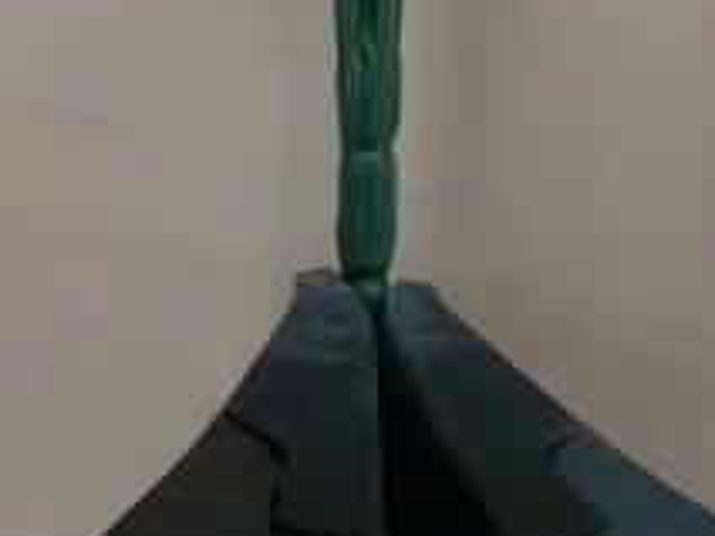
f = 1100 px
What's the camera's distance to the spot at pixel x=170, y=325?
5 in
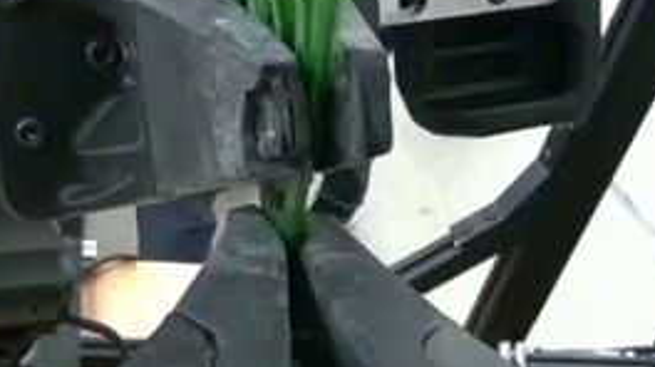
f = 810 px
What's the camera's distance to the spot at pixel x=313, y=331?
3 in
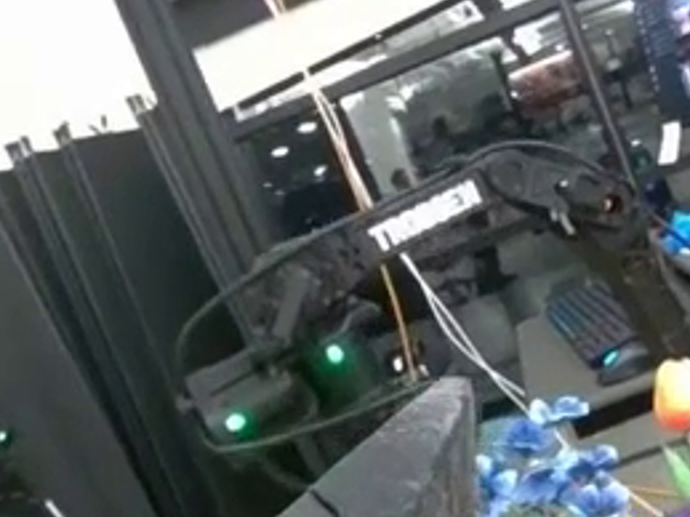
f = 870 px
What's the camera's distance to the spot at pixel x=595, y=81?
139 in
